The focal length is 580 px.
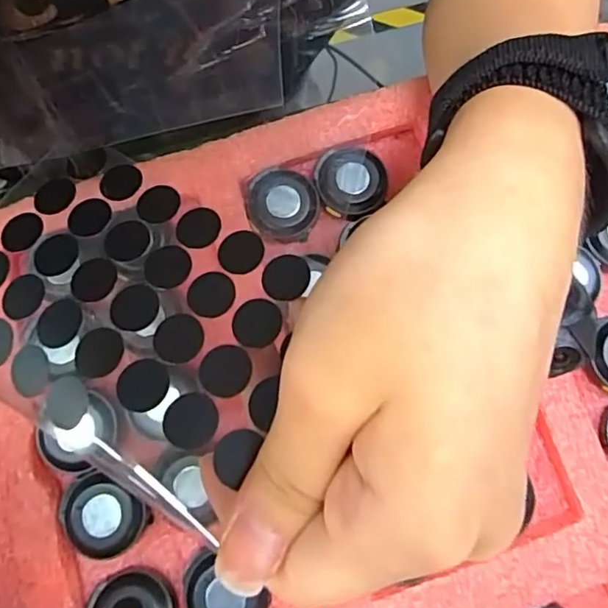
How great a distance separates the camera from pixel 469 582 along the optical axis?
219mm

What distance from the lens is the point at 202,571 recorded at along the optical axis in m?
0.218

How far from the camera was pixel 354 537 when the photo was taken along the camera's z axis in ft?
0.388

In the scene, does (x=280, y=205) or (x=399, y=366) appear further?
(x=280, y=205)

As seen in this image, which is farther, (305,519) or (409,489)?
(305,519)

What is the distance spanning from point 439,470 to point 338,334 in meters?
0.030

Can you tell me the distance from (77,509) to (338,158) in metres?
0.163

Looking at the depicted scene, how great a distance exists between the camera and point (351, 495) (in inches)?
4.75

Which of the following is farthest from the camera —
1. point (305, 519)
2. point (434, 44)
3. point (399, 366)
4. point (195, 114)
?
point (195, 114)

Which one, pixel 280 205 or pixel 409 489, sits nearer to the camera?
pixel 409 489

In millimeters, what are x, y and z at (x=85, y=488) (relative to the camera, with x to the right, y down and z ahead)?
(-79, 64, 220)

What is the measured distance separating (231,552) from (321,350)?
1.93 inches

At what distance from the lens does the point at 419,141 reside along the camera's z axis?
0.805ft

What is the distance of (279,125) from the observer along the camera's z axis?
232 millimetres

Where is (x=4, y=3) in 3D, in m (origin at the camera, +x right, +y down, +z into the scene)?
(-0.091, -0.091, 0.159)

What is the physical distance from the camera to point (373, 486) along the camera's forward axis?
115 mm

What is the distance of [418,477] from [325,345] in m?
0.028

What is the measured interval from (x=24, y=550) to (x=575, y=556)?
0.631ft

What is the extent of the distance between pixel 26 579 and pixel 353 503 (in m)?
0.156

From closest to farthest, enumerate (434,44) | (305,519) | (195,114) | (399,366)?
1. (399,366)
2. (305,519)
3. (434,44)
4. (195,114)

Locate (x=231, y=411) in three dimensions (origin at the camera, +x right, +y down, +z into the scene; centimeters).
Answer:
(-1.9, 2.5, 15.1)

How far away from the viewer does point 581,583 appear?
0.222 meters

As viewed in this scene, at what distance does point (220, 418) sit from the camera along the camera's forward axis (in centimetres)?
15.0
